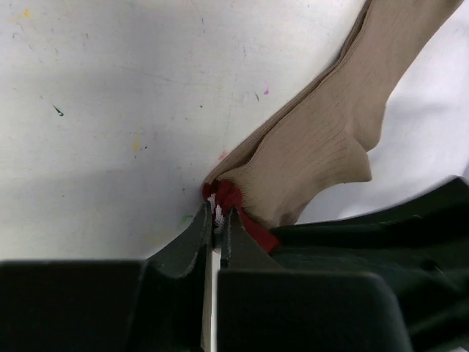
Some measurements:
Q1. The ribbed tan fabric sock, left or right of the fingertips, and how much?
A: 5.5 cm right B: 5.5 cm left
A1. A

